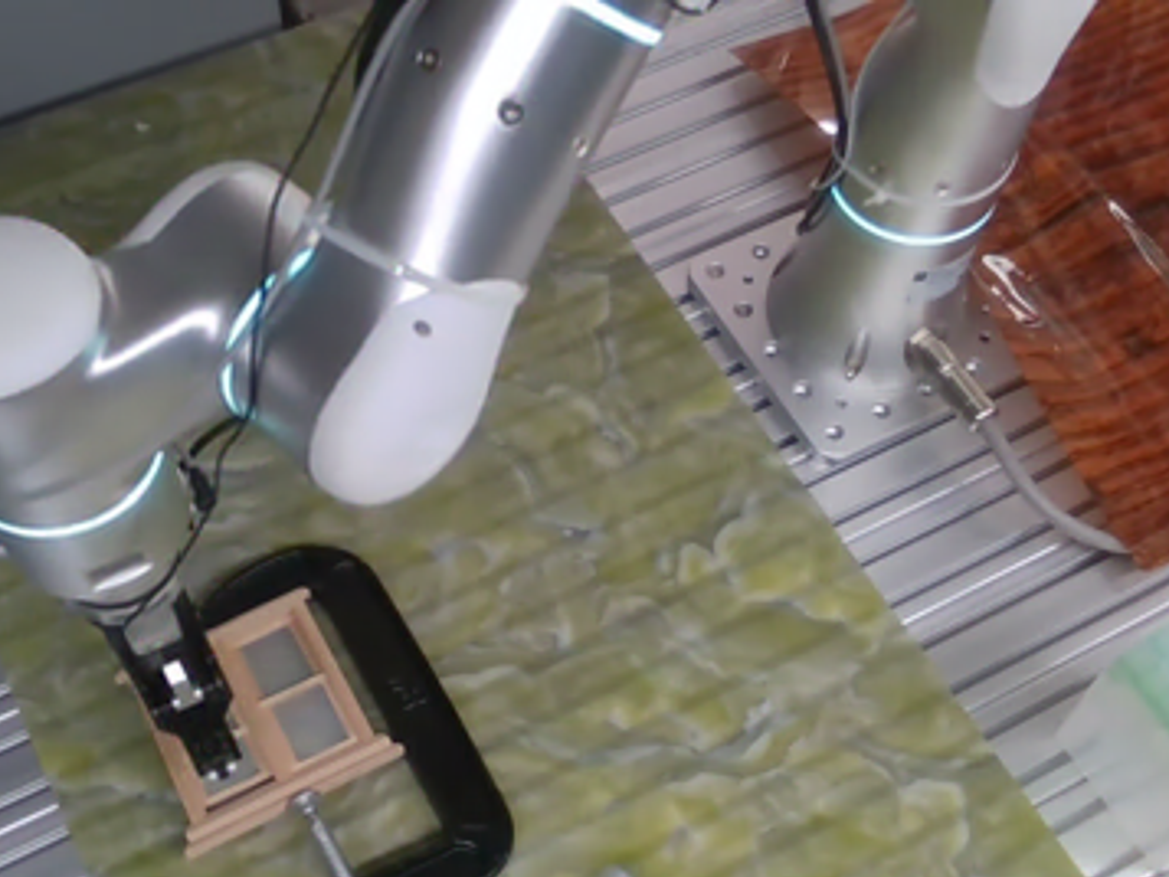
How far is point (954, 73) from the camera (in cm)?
95.2
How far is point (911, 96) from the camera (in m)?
0.985
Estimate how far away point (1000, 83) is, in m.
0.949
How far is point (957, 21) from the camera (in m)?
0.917
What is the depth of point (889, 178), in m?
1.044
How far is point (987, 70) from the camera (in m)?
0.938
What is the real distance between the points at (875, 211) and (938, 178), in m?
0.058
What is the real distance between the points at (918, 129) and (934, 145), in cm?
1.6
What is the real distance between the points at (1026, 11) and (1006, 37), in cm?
2.3
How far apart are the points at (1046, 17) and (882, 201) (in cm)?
19.0
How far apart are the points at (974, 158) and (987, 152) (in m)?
0.009
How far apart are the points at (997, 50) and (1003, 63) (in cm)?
1.5
